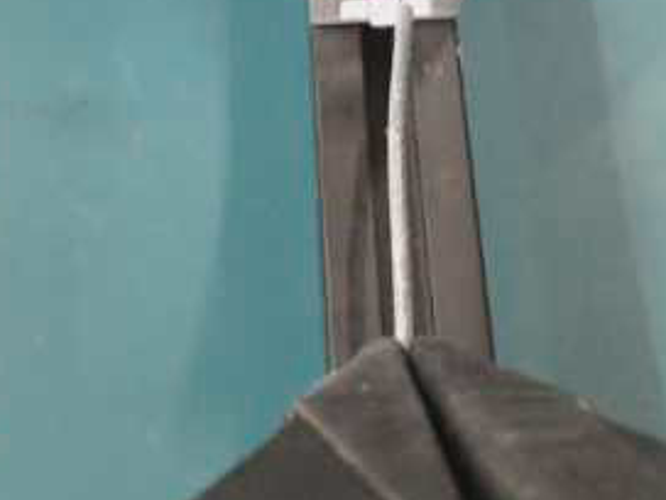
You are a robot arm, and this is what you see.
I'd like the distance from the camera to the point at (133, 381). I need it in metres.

Around 0.23m.

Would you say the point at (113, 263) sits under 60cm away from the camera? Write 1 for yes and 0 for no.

1

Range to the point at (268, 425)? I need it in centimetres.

22cm or so.

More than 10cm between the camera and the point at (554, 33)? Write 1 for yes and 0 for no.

1

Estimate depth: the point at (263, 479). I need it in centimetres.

Close to 11cm.

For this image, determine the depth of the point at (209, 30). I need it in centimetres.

27cm or so.

